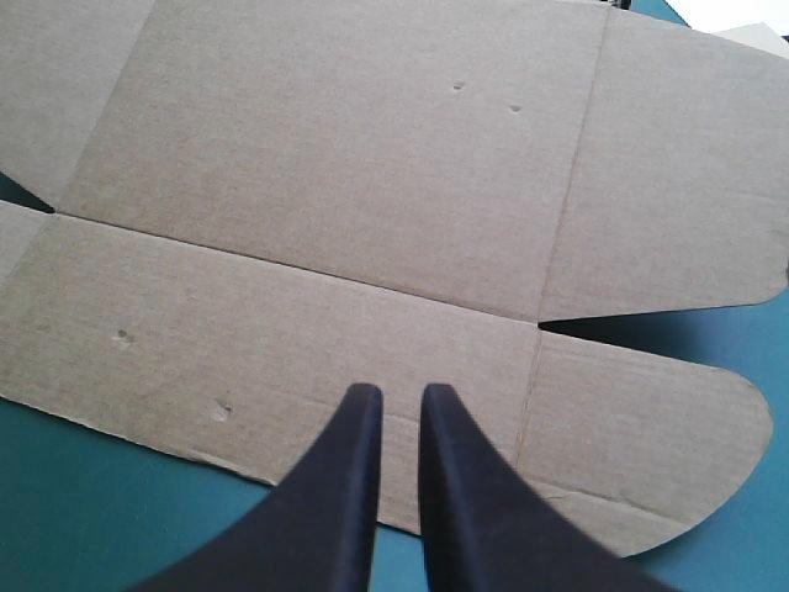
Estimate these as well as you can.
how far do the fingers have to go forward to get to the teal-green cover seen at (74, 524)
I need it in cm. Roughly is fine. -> approx. 10 centimetres
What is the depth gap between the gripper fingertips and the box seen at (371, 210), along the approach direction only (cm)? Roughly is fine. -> approx. 20 centimetres
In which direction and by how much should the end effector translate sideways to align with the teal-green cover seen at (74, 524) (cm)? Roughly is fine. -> left by 14 centimetres
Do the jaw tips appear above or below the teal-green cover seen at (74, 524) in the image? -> above
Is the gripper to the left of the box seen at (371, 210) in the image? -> no
